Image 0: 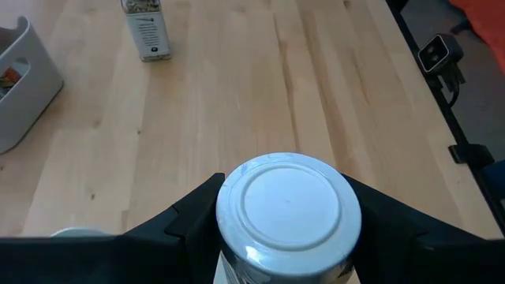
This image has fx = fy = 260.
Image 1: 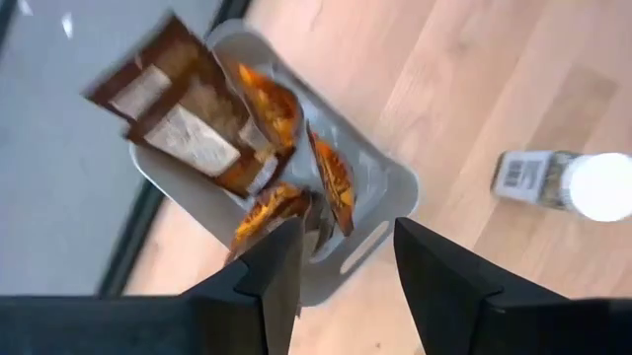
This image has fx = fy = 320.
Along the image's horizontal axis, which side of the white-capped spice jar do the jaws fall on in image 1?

left

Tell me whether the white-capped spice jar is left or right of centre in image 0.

left

